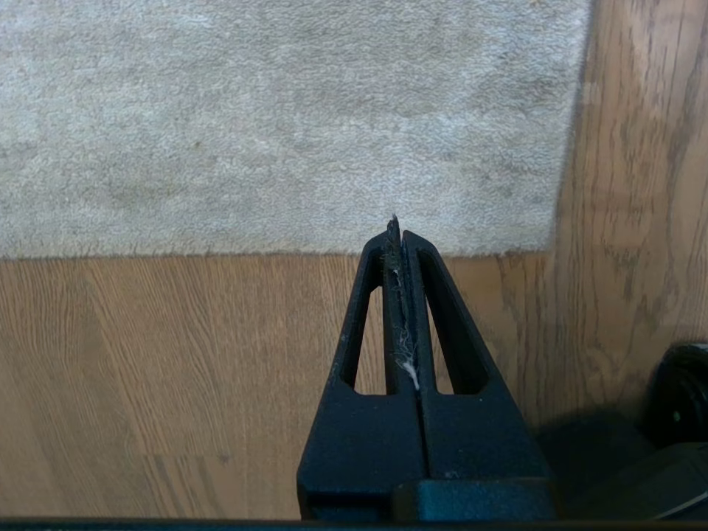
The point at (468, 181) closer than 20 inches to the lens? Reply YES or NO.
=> YES
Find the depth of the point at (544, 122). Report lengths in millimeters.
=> ~417 millimeters
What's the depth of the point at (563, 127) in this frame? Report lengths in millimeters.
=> ~420 millimeters
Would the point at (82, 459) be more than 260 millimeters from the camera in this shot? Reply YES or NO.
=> YES
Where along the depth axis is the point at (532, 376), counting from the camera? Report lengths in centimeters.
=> ~54.3 centimeters
